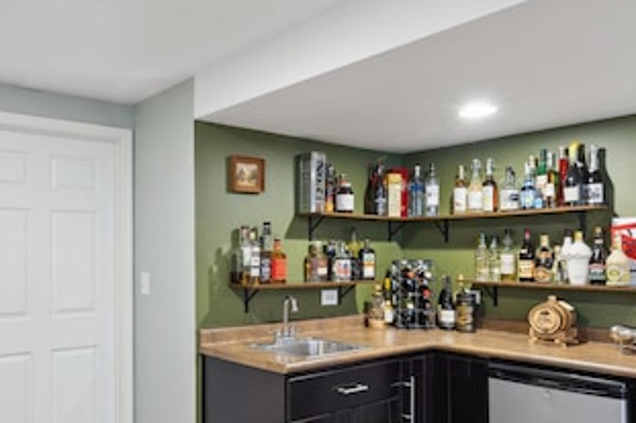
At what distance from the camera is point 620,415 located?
101 inches

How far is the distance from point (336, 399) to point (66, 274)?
1602mm

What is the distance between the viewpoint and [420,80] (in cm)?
251

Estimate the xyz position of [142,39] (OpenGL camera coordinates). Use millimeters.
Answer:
(-741, 714, -2401)

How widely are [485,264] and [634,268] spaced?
0.77 meters

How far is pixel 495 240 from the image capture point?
3.77m

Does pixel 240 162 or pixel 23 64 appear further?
pixel 240 162

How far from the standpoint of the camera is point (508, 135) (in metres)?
3.73

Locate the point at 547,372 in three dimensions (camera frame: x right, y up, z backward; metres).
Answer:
(0.96, -0.71, -2.77)

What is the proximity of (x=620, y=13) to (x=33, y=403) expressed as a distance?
3003 millimetres

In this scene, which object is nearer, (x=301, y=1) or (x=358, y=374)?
(x=301, y=1)

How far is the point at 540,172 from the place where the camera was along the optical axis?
11.7 ft

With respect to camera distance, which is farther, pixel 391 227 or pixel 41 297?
pixel 391 227

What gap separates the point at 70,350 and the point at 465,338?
2.18 meters

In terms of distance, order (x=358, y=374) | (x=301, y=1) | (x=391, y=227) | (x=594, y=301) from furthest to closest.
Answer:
(x=391, y=227) → (x=594, y=301) → (x=358, y=374) → (x=301, y=1)

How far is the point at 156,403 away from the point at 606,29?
2.58m

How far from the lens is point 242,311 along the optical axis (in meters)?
3.12

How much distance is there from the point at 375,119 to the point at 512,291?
1.34 meters

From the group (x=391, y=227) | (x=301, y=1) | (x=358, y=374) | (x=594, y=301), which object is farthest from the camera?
(x=391, y=227)

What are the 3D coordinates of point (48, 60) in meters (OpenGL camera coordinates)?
(-1.23, 0.69, -2.53)

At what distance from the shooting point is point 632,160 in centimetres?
330

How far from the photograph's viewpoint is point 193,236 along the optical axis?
2906mm

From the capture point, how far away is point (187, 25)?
230cm
